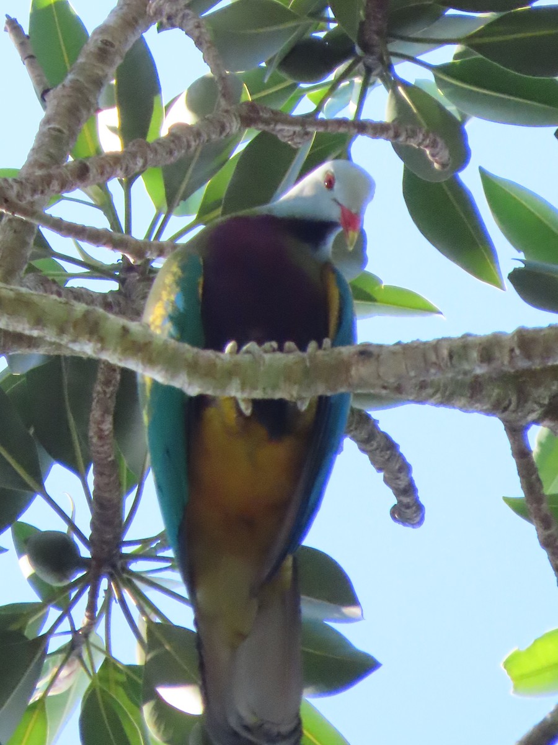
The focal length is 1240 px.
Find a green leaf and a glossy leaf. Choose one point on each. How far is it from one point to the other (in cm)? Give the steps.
Green leaf: at (204, 154), depth ≈ 82.3 cm
Glossy leaf: at (452, 225), depth ≈ 85.2 cm
Gap across the image ≈ 17.4 cm
Depth gap = 85.2 − 82.3 = 2.9 cm
Distance = √(gap across the image² + depth gap²) = √(17.4² + 2.9²) = 17.6 cm
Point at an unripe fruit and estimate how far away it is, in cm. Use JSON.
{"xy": [54, 556], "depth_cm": 77.8}
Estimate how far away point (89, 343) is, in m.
0.536
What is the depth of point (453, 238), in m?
0.854
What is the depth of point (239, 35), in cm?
80.4
